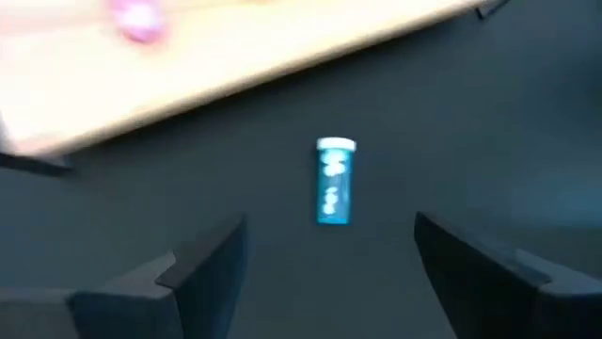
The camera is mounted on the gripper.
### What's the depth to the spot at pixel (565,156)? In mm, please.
about 324 millimeters

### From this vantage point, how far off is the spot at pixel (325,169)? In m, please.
about 0.245 meters

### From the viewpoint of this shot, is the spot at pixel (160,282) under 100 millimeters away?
yep

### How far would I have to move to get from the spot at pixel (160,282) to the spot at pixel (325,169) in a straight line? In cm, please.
about 19.3 centimeters

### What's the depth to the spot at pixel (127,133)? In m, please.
about 0.214 meters

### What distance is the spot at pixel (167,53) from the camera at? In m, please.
about 0.185 meters

